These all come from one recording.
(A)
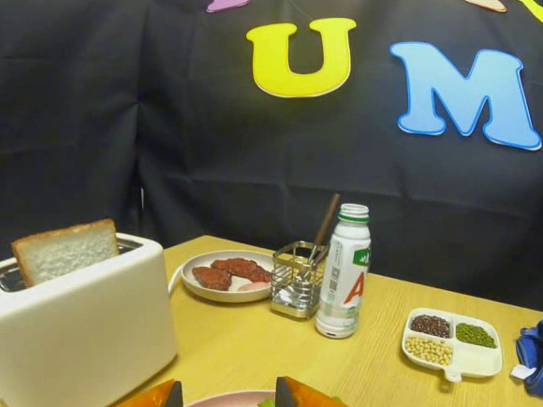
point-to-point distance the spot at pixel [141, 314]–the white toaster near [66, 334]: 8.7 centimeters
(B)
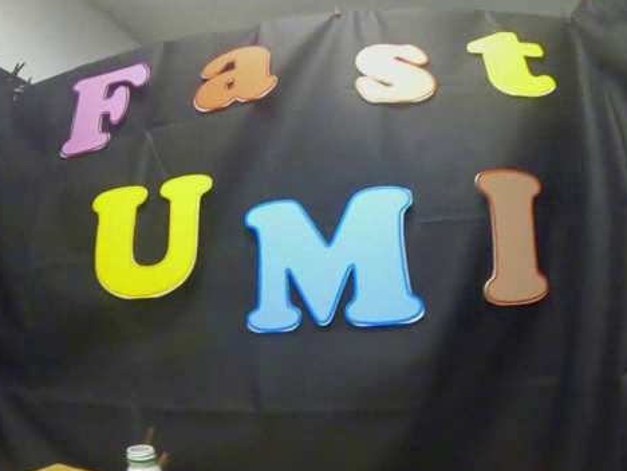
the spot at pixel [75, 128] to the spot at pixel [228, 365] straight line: 91.2 centimeters
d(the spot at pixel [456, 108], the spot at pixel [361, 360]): 64.2 centimeters
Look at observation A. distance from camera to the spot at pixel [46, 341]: 16.5 centimeters
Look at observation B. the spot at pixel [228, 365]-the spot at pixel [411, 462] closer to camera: The spot at pixel [411, 462]
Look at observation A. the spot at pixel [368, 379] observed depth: 29.9 centimeters
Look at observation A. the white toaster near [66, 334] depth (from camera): 18.1 centimeters
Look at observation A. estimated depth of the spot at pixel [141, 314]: 25.9 centimeters
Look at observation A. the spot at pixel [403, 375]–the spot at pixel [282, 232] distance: 57.3 centimeters
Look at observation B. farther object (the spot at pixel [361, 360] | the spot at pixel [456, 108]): The spot at pixel [456, 108]
